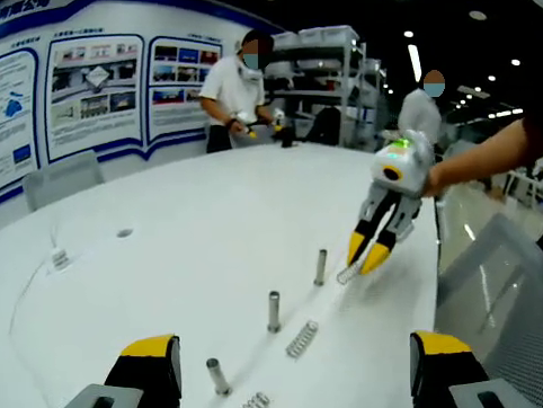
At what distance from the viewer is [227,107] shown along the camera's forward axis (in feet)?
5.021

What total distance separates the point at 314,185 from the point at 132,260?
609mm

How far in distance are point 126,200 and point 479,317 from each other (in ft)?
2.903

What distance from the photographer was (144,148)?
206.4cm

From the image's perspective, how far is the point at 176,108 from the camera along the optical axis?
2204 mm

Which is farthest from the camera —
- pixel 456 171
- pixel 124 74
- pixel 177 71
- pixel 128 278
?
pixel 177 71

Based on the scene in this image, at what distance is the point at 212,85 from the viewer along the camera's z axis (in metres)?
1.440

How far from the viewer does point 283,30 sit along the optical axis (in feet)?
9.880

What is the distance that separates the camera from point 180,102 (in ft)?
7.255

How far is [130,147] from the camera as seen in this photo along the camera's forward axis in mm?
1929

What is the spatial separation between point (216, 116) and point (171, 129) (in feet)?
3.383

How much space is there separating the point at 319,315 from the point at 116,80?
231.1 centimetres

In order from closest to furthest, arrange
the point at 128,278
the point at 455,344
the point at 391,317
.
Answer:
1. the point at 455,344
2. the point at 391,317
3. the point at 128,278

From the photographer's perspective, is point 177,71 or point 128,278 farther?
point 177,71

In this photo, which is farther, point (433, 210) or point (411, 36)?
point (411, 36)

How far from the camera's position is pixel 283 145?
1.569m

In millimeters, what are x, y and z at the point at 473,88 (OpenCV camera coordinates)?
(4438, -2802, 3459)

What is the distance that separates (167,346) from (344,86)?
228.0 centimetres

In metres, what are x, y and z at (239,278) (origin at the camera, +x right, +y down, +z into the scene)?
(-0.050, 0.113, 0.350)

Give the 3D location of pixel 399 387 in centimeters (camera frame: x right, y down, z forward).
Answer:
(13.2, 19.1, 16.8)

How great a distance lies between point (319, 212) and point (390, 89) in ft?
17.349

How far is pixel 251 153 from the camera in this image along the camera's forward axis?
4.365ft

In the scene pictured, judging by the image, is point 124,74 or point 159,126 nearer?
point 124,74
